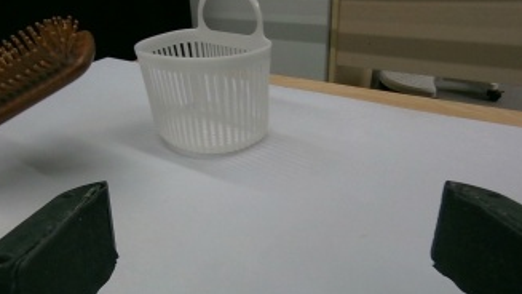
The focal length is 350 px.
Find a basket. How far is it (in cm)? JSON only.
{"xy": [203, 64], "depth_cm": 27.8}
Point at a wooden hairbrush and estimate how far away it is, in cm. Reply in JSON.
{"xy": [29, 64], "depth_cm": 28.2}
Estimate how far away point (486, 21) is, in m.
1.120
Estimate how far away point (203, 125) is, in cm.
31.3
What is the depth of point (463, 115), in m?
0.407
